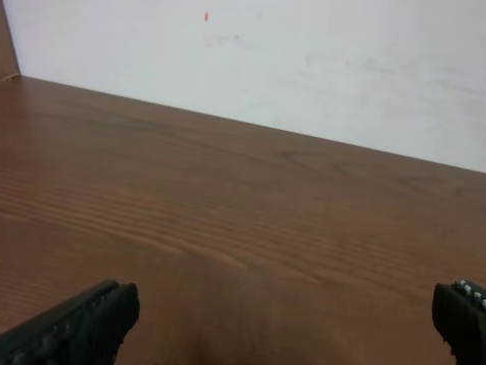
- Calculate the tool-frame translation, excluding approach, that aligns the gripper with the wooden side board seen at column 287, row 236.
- Left 0.1 centimetres, then down 15.3 centimetres.
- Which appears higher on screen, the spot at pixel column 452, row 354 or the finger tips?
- The finger tips.
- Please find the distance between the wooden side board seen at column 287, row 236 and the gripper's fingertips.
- 29.2 centimetres.
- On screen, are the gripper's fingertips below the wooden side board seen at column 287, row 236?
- Yes.
